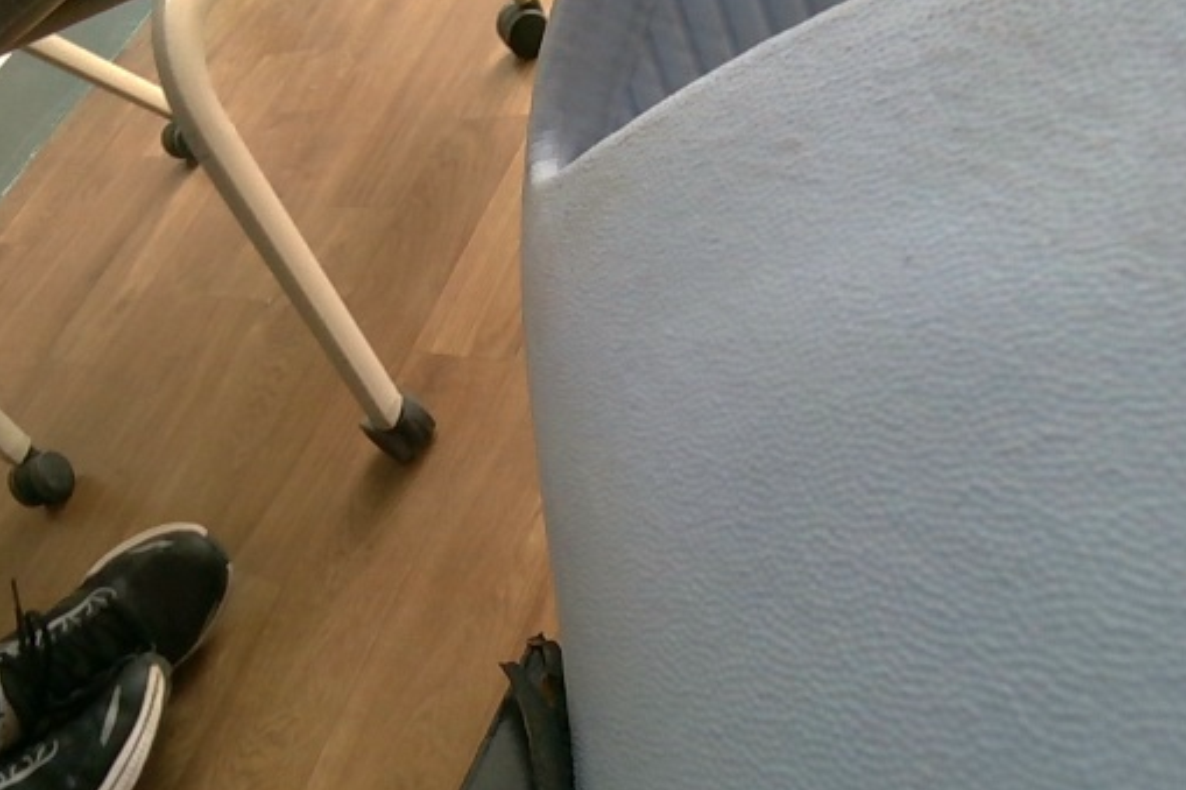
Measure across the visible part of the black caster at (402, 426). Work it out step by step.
True size ≈ 4.4 cm
Endpoints: (381, 449), (422, 407)
Apparent size = √((422 − 381)² + (449 − 407)²) = 59 px
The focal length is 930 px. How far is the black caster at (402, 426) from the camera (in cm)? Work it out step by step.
Depth = focal length × true size / apparent size = 930 × 4.4 / 59 = 69.4 cm
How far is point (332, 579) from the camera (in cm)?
71.8
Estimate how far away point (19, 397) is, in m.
1.079
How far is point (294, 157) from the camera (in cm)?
111.0
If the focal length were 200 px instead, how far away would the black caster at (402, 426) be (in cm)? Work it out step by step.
Depth = focal length × true size / apparent size = 200 × 4.4 / 59 = 14.9 cm
